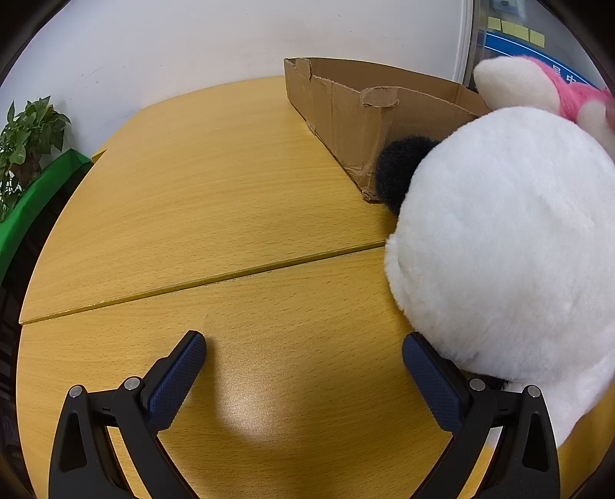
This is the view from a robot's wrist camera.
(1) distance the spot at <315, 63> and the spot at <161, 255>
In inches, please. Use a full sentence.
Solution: From the spot at <315, 63> to the spot at <161, 255> it is 18.3 in.
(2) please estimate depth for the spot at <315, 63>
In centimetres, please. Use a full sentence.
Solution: From where the picture was taken, the spot at <315, 63> is about 34.9 cm away.
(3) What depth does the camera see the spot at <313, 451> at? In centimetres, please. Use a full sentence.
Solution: The distance from the camera to the spot at <313, 451> is 8.1 cm.
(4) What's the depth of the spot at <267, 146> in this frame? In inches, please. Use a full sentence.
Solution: In this image, the depth of the spot at <267, 146> is roughly 9.5 in.
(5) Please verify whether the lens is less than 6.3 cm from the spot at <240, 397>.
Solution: no
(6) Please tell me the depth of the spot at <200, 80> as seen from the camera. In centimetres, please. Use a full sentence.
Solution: Relative to the camera, the spot at <200, 80> sits at a depth of 57.7 cm.
